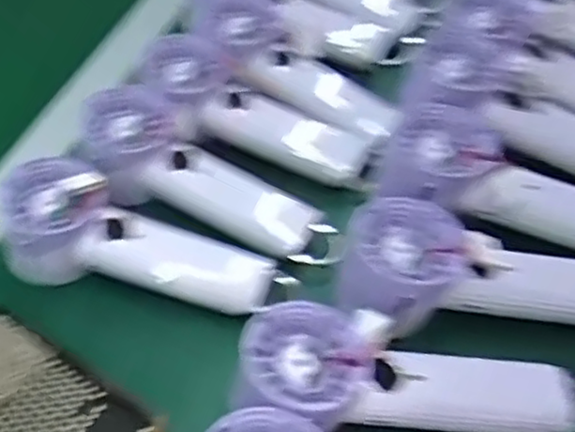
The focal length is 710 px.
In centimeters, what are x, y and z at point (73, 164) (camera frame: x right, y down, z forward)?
(-14.0, -3.4, 45.0)

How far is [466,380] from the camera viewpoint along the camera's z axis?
1.299 feet

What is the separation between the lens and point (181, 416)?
412 mm

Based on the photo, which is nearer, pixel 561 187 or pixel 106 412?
pixel 106 412

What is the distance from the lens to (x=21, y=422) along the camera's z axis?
375 mm

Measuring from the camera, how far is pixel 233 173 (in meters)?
0.484

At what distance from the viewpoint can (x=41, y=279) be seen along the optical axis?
44.5 centimetres

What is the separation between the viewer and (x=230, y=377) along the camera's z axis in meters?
0.418

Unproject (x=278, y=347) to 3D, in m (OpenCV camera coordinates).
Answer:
(-0.006, 0.070, 0.378)

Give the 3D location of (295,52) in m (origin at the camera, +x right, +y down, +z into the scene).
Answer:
(0.004, -0.129, 0.572)

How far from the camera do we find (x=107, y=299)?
0.443 m

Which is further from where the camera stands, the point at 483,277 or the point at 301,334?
the point at 483,277

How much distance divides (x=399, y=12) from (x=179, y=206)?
286 mm

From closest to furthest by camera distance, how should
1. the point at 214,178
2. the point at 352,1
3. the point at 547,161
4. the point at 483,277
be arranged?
the point at 483,277 → the point at 214,178 → the point at 547,161 → the point at 352,1

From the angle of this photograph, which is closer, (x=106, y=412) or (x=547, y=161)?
(x=106, y=412)

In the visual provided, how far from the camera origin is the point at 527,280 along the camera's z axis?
1.440 feet

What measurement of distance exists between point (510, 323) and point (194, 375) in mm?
190

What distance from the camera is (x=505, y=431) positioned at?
39.7 centimetres

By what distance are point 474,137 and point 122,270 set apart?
0.804 ft

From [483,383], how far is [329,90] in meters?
0.253

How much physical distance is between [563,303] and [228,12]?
1.063 ft

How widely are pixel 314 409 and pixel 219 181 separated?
0.182m

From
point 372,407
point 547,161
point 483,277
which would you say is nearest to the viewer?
point 372,407
